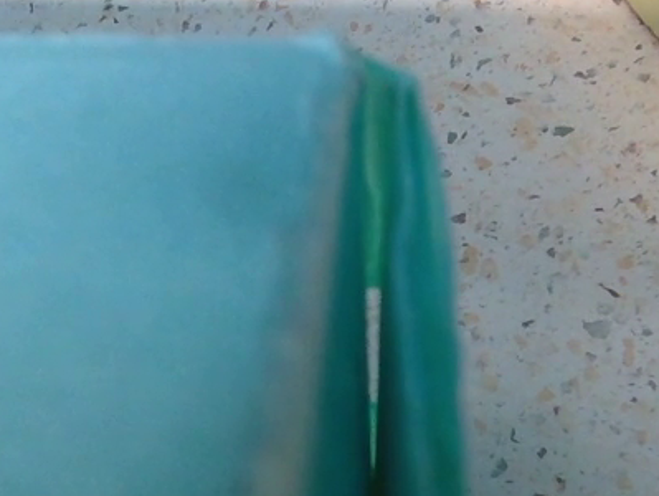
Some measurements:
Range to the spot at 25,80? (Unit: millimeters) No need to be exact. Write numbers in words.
One hundred sixty millimetres

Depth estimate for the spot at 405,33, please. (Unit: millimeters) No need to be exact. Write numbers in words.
One hundred forty-one millimetres

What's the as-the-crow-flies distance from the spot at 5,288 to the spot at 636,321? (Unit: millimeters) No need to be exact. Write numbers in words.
One hundred twenty millimetres

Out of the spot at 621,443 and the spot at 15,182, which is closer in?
The spot at 621,443

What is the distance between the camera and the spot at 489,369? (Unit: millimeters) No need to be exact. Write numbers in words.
One hundred fifteen millimetres

